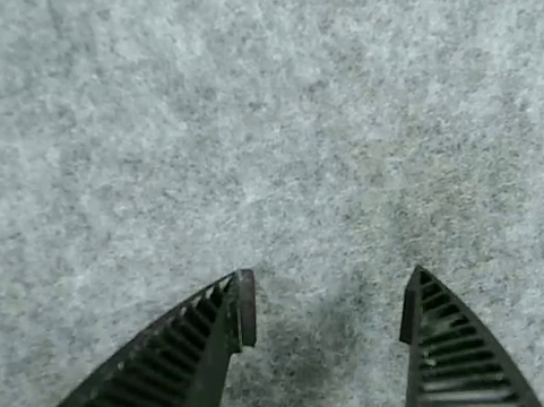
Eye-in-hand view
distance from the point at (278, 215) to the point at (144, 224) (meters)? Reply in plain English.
The point at (278, 215) and the point at (144, 224) are 0.034 m apart.
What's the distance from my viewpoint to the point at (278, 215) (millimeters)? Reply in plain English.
The point at (278, 215) has a depth from the camera of 132 mm.
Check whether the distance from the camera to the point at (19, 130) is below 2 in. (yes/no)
No
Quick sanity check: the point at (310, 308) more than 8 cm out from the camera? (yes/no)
Yes
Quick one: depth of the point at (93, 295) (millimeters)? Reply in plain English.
The point at (93, 295) is at a depth of 129 mm.
